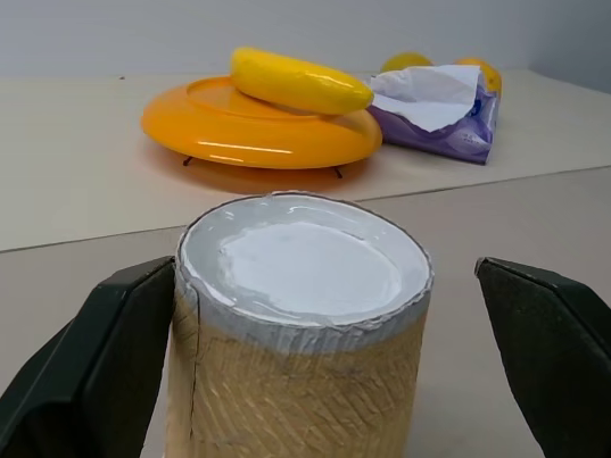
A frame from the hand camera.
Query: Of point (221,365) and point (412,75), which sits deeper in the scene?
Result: Measured from the camera, the farther of point (221,365) and point (412,75) is point (412,75).
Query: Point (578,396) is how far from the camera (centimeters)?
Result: In camera coordinates, point (578,396) has a depth of 6.9 cm.
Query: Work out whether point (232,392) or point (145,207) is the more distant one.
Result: Comparing how far point (232,392) and point (145,207) are from the camera, the farther is point (145,207).
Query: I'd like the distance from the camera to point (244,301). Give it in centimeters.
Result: Measured from the camera, point (244,301) is 7.7 cm away.
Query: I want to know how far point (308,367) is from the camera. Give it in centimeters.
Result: In this image, the depth of point (308,367) is roughly 7.5 cm.
